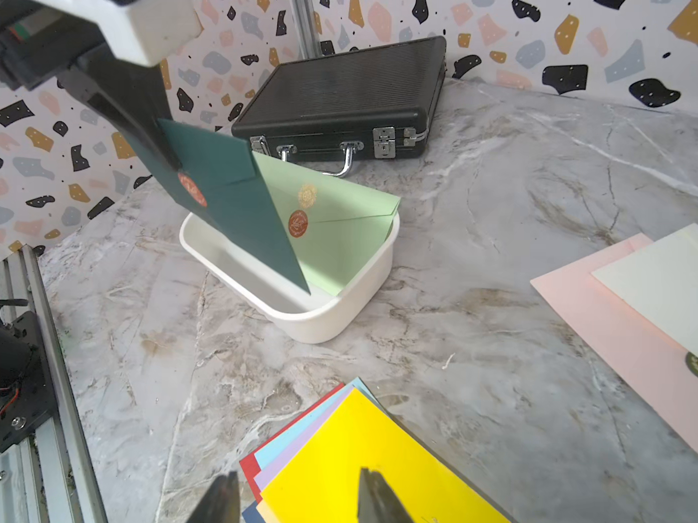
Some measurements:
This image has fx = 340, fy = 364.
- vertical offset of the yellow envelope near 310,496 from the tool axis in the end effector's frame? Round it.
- In gripper coordinates, the vertical correction needed to align with the yellow envelope near 310,496 is 6 inches down.
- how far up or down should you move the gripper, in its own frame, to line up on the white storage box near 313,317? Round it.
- The gripper's vertical error to the white storage box near 313,317, expressed in its own frame, is 2 inches down.
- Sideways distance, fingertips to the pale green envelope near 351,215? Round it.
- For the pale green envelope near 351,215: 2 inches to the right.
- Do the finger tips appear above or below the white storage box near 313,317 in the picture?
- The finger tips appear below the white storage box near 313,317 in the picture.
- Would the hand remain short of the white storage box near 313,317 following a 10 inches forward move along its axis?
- no
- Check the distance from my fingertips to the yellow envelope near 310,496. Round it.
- Looks like 7 inches.
